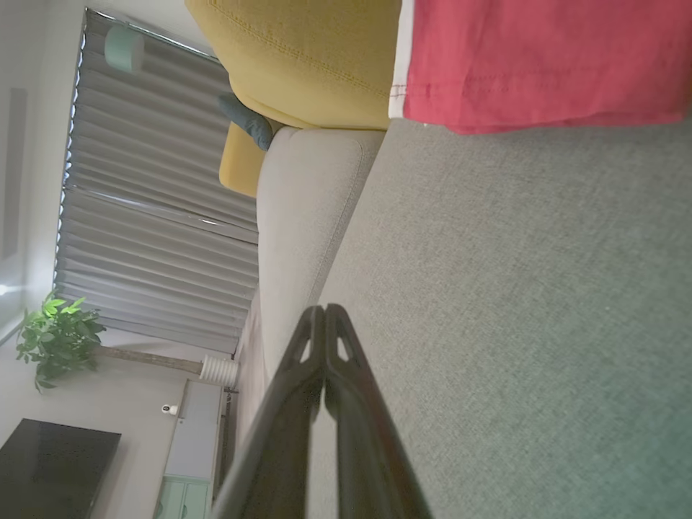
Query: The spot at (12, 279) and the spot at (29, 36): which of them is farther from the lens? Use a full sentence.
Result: Of the pair the spot at (12, 279) and the spot at (29, 36), the one farther out is the spot at (12, 279).
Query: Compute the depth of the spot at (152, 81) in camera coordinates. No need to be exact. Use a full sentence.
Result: The depth at the spot at (152, 81) is 3.2 meters.
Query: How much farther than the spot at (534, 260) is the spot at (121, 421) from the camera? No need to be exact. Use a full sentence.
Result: The depth gap between the spot at (534, 260) and the farther spot at (121, 421) is 2.6 meters.
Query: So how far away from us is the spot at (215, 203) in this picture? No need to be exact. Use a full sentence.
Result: From where the picture was taken, the spot at (215, 203) is about 3.7 meters away.
